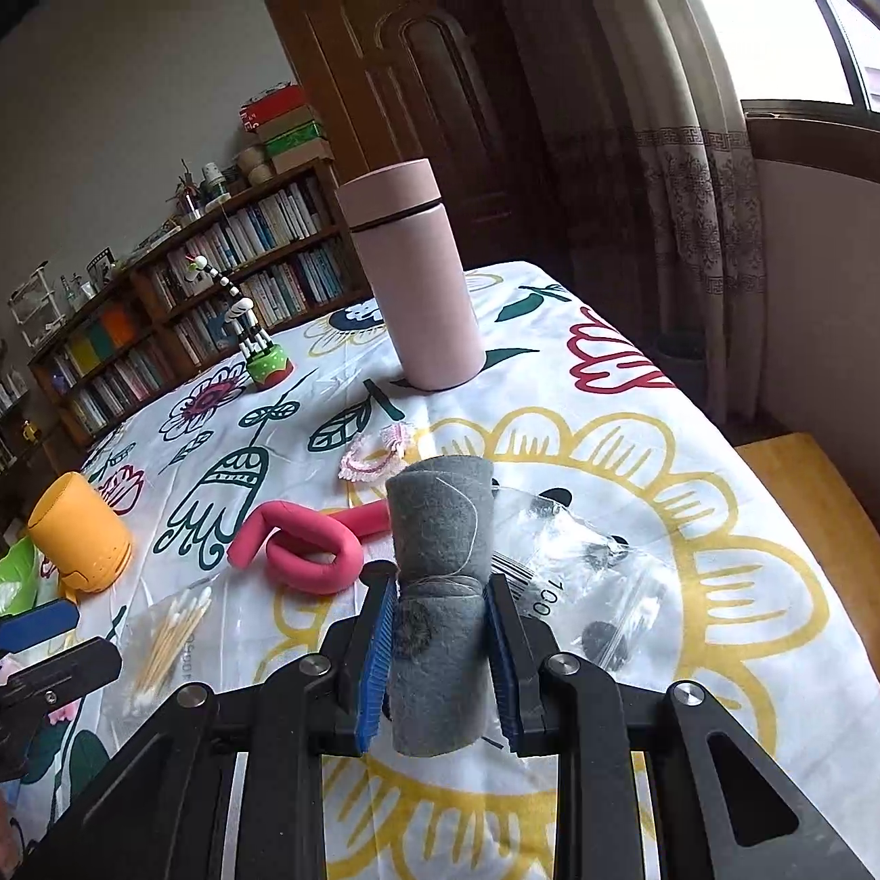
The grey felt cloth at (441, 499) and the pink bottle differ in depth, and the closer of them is the grey felt cloth.
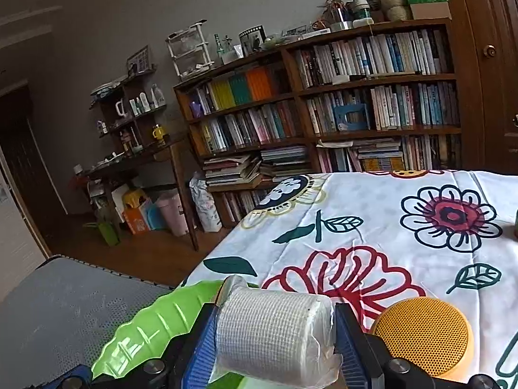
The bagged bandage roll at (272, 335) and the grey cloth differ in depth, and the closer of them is the bagged bandage roll.
